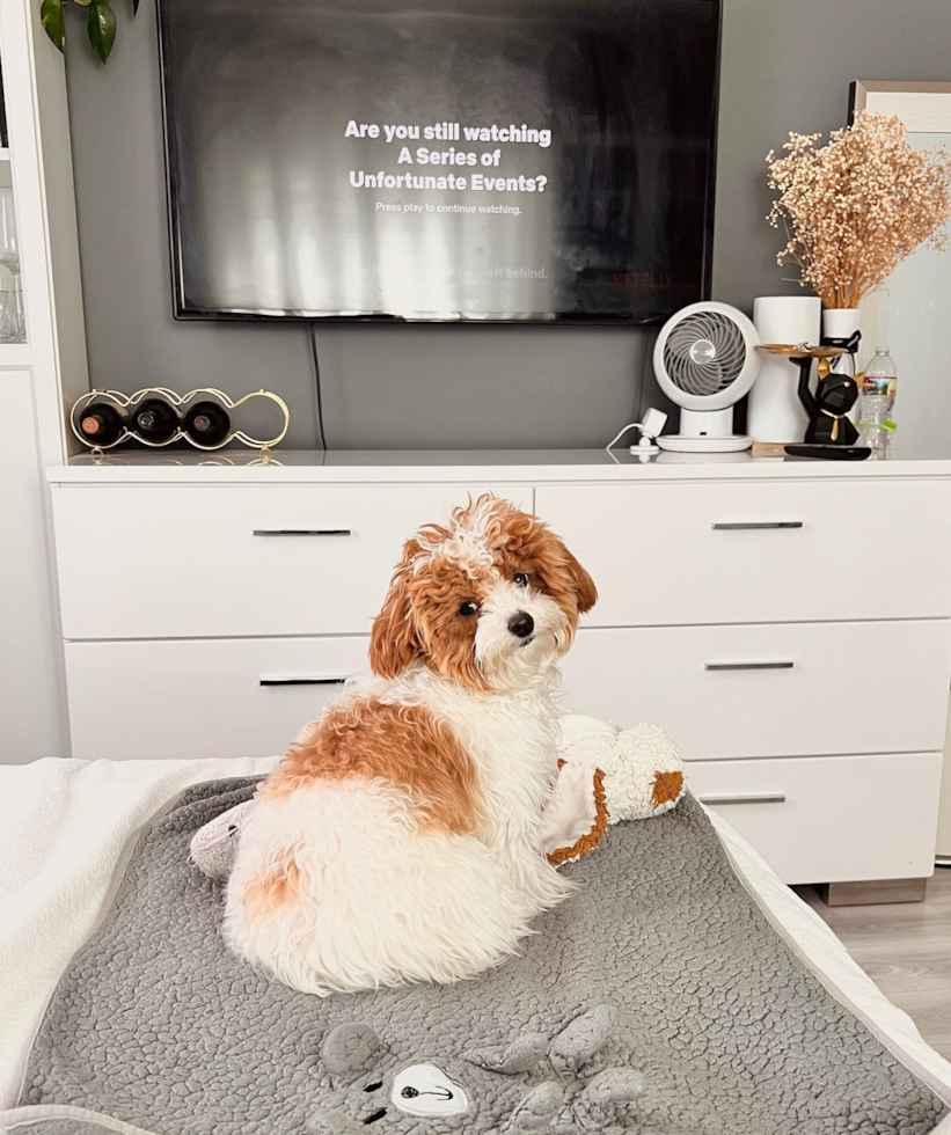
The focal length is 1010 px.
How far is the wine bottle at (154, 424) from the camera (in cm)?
242.0
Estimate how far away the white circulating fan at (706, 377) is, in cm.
255.3
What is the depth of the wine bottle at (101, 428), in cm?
235.0
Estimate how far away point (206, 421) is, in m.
2.45
